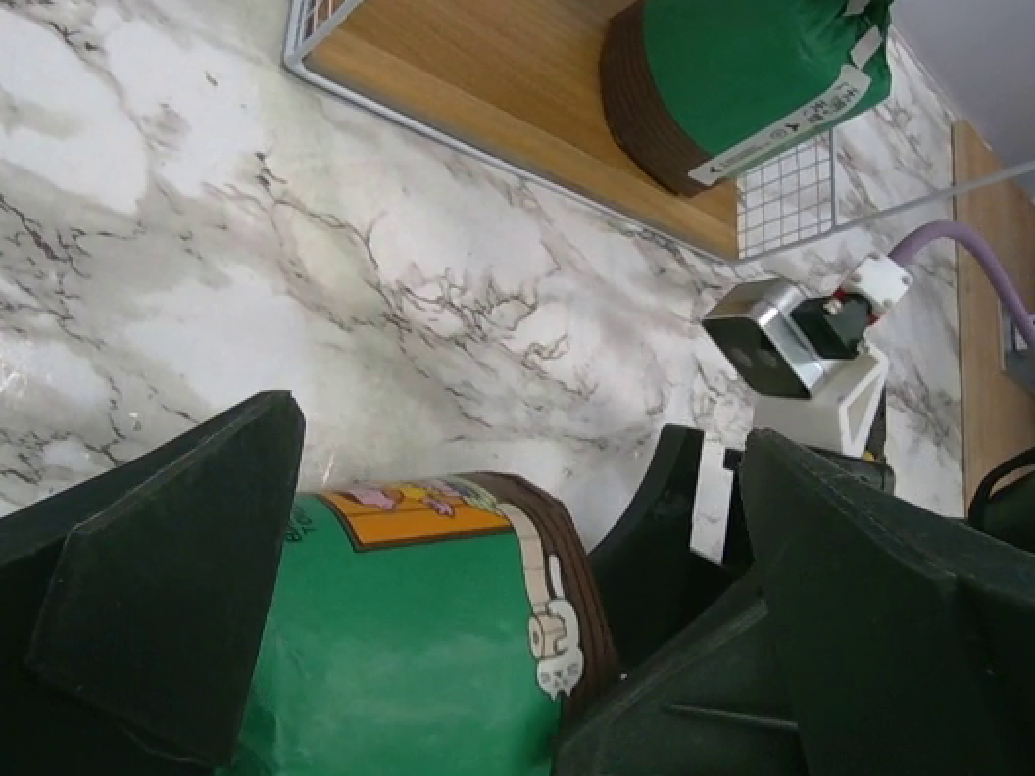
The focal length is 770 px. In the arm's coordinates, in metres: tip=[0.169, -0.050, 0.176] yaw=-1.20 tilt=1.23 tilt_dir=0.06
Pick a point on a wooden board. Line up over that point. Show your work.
Wooden board: at (477, 38)
Where the gripper would land: (222, 492)
Gap right in the picture ≈ 0.093 m
Gap up in the picture ≈ 0.219 m
Picture right, in the arm's axes = (cos(yaw), sin(yaw)) = (cos(-1.20), sin(-1.20)) = (0.362, -0.932)
Picture up, in the arm's axes = (-sin(yaw), cos(yaw)) = (0.932, 0.362)
Move = gap right × picture right + gap up × picture up = 0.093 × (0.362, -0.932) + 0.219 × (0.932, 0.362) = (0.238, -0.007) m
Goal = tip + move = (0.169, -0.050) + (0.238, -0.007) = (0.407, -0.057) m
Distance to move = √(0.238² + (-0.007)²) = 0.238 m
Lined up already (within 0.02 m)? 0.238 ≥ 0.02, so no
